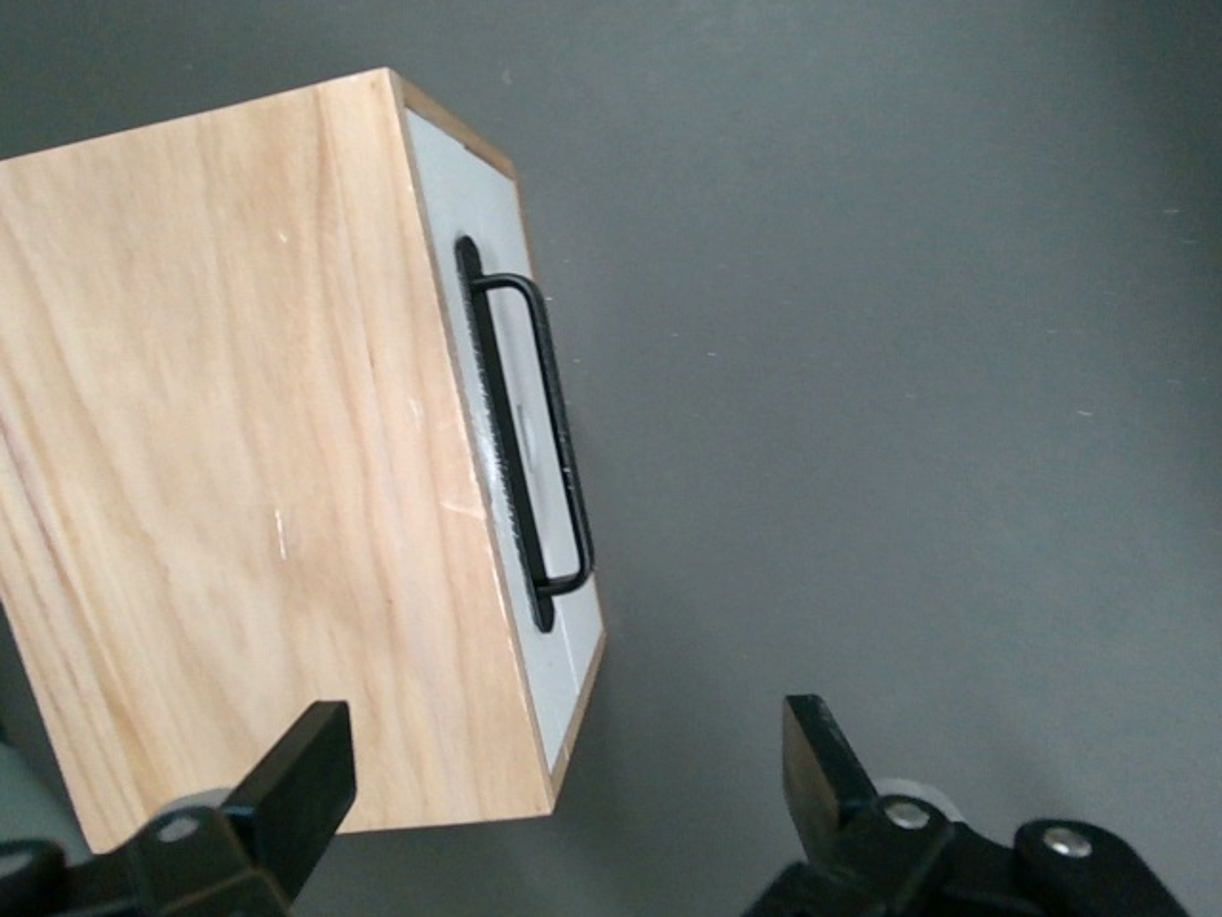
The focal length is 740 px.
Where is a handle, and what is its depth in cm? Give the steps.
Position in the image: (478, 281)
Edge pixels: (499, 273), (568, 590)
Size in pixels = √((568 − 499)² + (590 − 273)²) = 324 px
Real size ≈ 16.4 cm
Depth = focal length × real size / size in pixels = 740 × 16.4 / 324 = 37.5 cm
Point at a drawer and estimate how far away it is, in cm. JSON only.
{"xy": [264, 469], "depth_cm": 34.1}
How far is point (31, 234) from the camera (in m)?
0.33
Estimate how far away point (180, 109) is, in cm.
52.4
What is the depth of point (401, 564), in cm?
34.3
